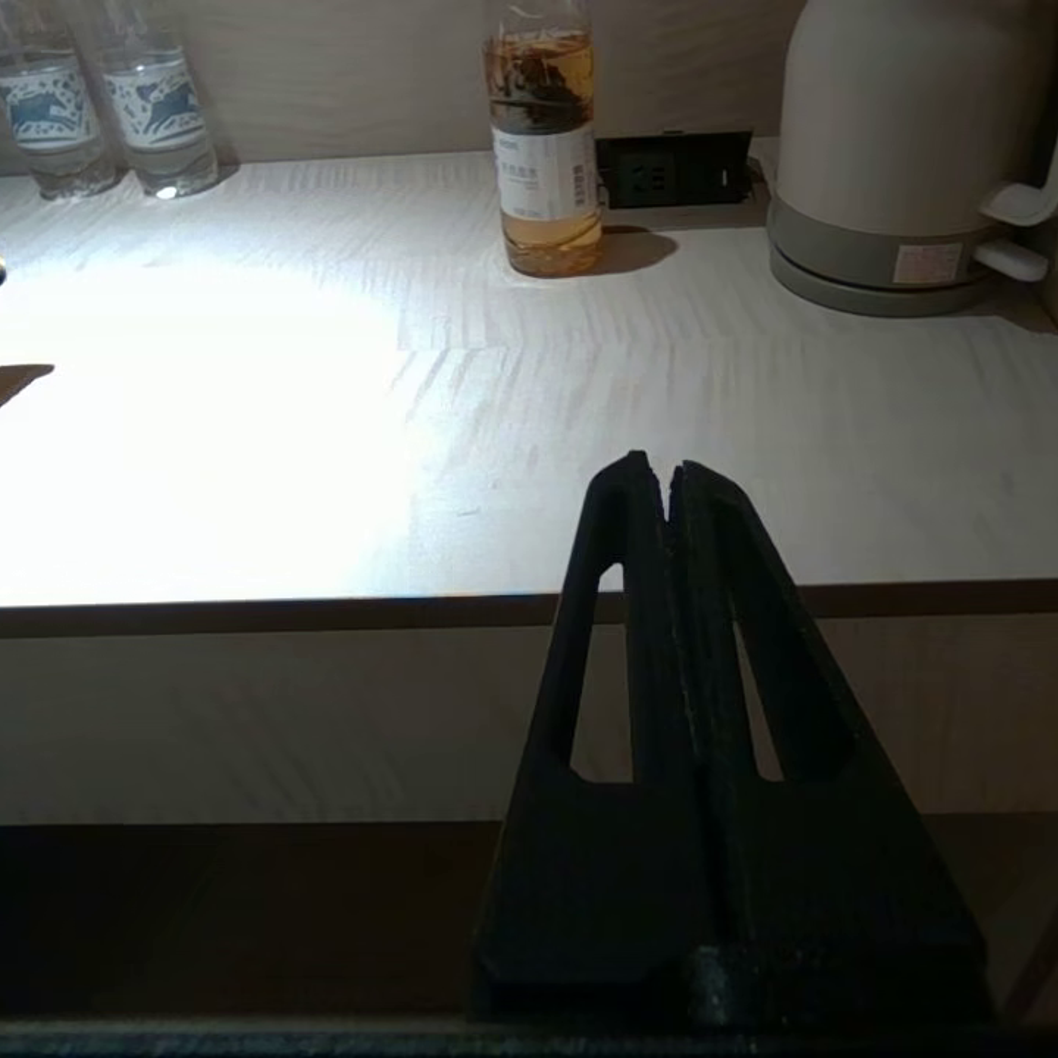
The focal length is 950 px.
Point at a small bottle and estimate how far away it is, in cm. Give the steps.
Position in the image: (140, 68)
Edges: (112, 105), (191, 81)
Apparent size = sqrt((191 - 112)^2 + (105 - 81)^2) = 83 px
True size: about 6.0 cm
Depth = focal length * true size / apparent size = 950 * 6.0 / 83 = 68.7 cm
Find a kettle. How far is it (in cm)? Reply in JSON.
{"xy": [917, 75], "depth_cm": 46.4}
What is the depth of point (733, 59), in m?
0.730
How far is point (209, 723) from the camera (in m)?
0.441
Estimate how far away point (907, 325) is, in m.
0.532
